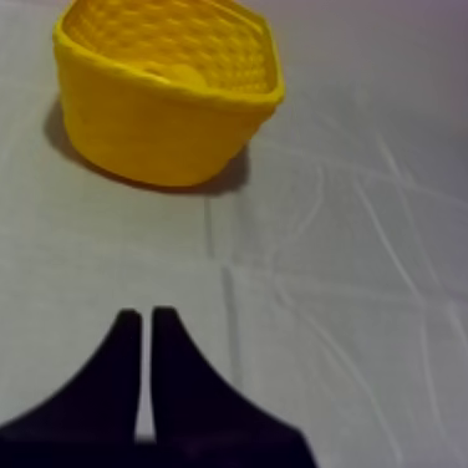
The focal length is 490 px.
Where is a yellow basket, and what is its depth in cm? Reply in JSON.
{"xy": [173, 90], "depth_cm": 30.3}
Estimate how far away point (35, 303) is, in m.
0.294
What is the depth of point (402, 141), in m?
0.602
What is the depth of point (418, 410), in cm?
31.6
